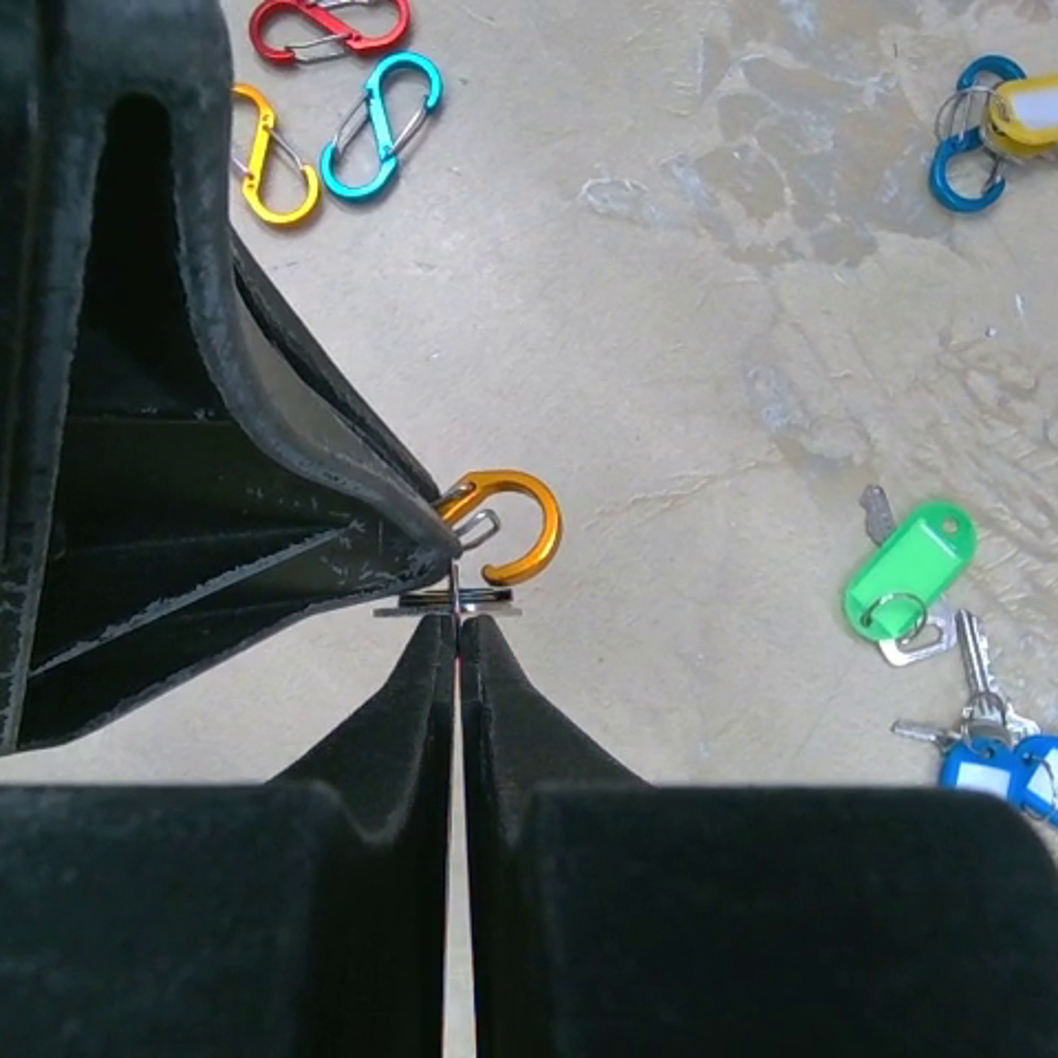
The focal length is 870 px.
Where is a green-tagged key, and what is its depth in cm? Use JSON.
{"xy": [922, 560], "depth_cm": 25.3}
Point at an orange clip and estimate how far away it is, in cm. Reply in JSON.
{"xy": [477, 486], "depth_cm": 16.4}
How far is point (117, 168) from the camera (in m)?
0.06
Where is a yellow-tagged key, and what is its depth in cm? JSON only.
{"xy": [1039, 111], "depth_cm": 25.8}
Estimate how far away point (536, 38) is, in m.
0.27
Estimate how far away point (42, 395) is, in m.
0.06
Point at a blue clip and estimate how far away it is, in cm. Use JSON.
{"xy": [369, 109], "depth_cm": 26.9}
